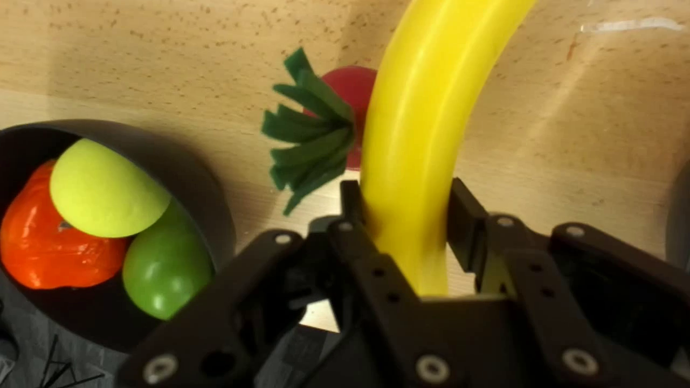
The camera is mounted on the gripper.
sensor-to-pixel column 288, row 283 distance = 12 centimeters
sensor-to-pixel column 288, row 221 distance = 27 centimeters
sensor-to-pixel column 324, row 240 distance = 12 centimeters
sensor-to-pixel column 421, row 340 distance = 7 centimeters
sensor-to-pixel column 581, row 85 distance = 20 centimeters
sensor-to-pixel column 415, row 194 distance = 13 centimeters
pixel column 614, row 96 ↔ pixel column 421, row 340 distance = 19 centimeters
